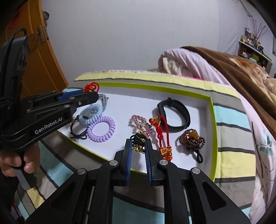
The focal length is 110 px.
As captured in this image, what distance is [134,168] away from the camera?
0.440 ft

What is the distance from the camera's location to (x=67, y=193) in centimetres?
4.3

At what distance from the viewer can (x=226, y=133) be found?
14.0 cm

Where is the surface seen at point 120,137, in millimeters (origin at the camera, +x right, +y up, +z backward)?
(-28, -36, -171)

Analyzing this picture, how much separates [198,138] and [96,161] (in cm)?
15.4

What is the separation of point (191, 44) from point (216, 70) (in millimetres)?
1065

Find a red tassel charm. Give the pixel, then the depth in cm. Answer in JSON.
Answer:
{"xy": [161, 134], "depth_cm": 14.6}

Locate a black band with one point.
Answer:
(174,115)

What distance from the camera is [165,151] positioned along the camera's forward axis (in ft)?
0.446

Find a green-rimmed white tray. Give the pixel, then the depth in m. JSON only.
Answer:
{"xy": [211, 121], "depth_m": 0.140}

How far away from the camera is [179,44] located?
3.319ft

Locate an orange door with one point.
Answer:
(39, 51)

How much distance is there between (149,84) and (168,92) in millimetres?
80

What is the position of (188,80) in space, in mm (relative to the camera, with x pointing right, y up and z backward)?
(139, 96, -254)

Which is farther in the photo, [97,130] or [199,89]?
[199,89]

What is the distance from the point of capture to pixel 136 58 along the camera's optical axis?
1.102 m

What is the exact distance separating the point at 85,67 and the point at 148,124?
123.5cm

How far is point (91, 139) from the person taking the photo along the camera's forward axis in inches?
6.86

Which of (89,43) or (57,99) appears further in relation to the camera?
(89,43)

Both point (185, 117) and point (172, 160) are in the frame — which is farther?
point (185, 117)

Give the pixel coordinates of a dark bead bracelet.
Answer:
(190, 139)

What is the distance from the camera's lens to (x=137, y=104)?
21.6cm
